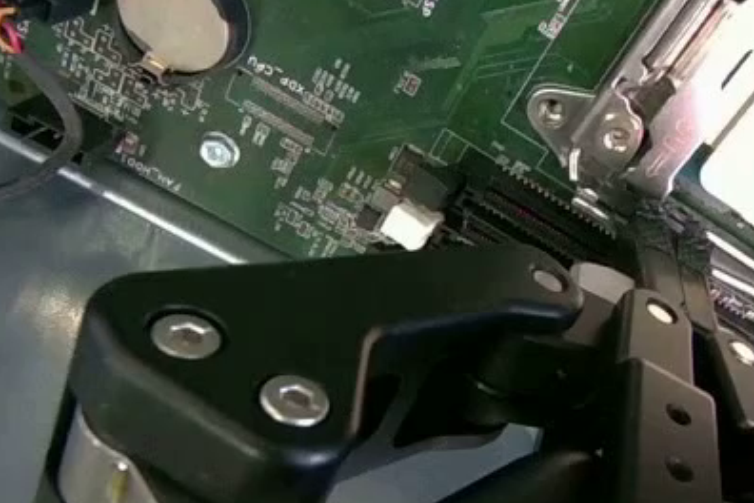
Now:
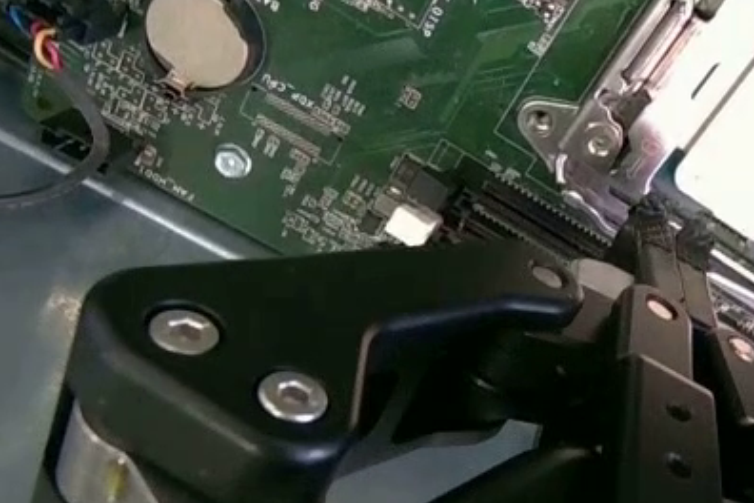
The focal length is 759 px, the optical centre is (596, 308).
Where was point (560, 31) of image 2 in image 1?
[575, 11]
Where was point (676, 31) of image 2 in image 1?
[705, 13]
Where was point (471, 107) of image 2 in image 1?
[476, 95]
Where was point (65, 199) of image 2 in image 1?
[41, 190]
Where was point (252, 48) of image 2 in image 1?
[234, 28]
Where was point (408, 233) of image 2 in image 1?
[406, 235]
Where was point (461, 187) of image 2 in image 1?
[463, 185]
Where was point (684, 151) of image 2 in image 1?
[711, 147]
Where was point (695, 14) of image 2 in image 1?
out of view
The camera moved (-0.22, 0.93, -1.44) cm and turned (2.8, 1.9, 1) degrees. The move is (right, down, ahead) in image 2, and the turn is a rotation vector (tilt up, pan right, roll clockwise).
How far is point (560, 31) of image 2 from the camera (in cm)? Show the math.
In image 1: (575, 11)
Lens distortion: small
Corrected for the turn = (575, 11) rotated by (-2.8, -1.9, -1) degrees = (546, 53)
Disparity in y = 53 - 31 = 22 px
Pixels from centre = 53 - 308 = -255 px
Depth = (focal length · move down - pixels from centre · move ahead) / disparity = (759 · 0.93 - (-255) · (-1.44)) / 22 = (705.87 - 367.2) / 22 = 338.67 / 22 = 15.4 cm
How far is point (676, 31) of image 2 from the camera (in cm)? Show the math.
In image 1: (705, 13)
Lens distortion: small
Corrected for the turn = (705, 13) rotated by (-2.8, -1.9, -1) degrees = (673, 54)
Disparity in y = 54 - 31 = 23 px
Pixels from centre = 54 - 308 = -254 px
Depth = (focal length · move down - pixels from centre · move ahead) / disparity = (759 · 0.93 - (-254) · (-1.44)) / 23 = (705.87 - 365.76) / 23 = 340.11 / 23 = 14.8 cm
